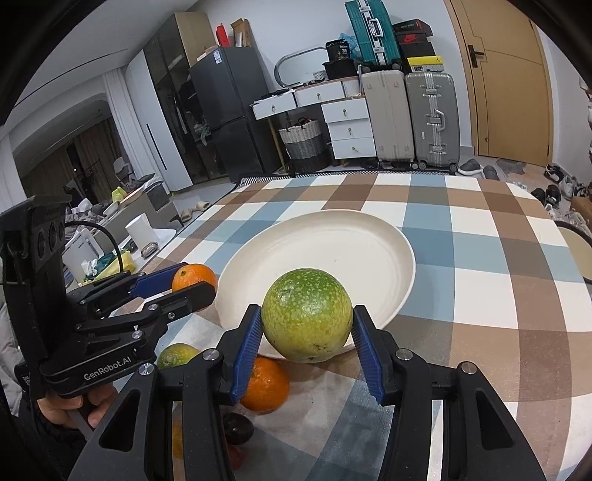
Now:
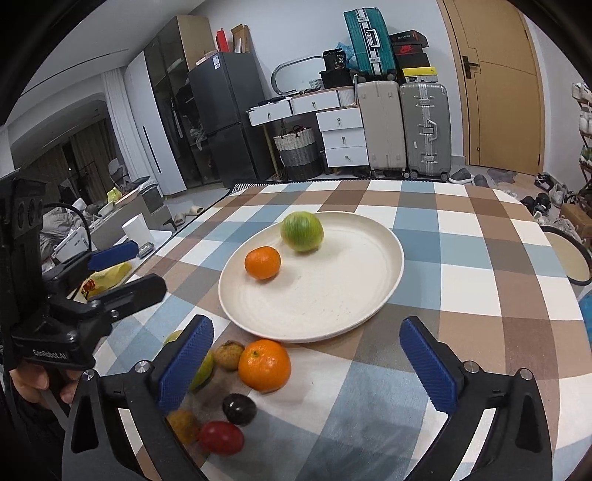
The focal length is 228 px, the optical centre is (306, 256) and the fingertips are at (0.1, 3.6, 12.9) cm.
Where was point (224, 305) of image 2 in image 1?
[220, 313]
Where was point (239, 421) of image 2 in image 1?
[236, 441]
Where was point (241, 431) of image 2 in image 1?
[238, 452]
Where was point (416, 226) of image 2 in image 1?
[427, 225]
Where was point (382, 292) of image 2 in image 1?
[392, 302]
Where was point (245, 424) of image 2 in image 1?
[241, 444]
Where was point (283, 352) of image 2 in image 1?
[281, 370]
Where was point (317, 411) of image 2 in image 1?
[316, 432]
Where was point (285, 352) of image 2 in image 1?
[283, 371]
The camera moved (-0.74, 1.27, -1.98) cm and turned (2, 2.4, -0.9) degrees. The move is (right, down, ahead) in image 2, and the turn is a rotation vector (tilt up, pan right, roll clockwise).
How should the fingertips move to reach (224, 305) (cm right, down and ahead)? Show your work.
Same point in image 1: (220, 313)
Lens distortion: too large to triangulate
Depth ≈ 20.5 cm
Right of the camera ≈ -7.9 cm
Down from the camera ≈ 4.7 cm
From the fingertips = (right, down, depth) - fingertips = (-7.9, 4.7, 20.5) - (0.1, 3.6, 12.9) = (-8.0, 1.1, 7.6) cm
Would closing now pinch that exact spot? no
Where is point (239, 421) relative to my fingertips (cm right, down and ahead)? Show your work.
Same point in image 1: (236, 441)
Lens distortion: too large to triangulate
Depth ≈ 12.3 cm
Right of the camera ≈ -4.7 cm
Down from the camera ≈ 11.5 cm
From the fingertips = (right, down, depth) - fingertips = (-4.7, 11.5, 12.3) - (0.1, 3.6, 12.9) = (-4.8, 7.9, -0.6) cm
Would closing now pinch that exact spot? no
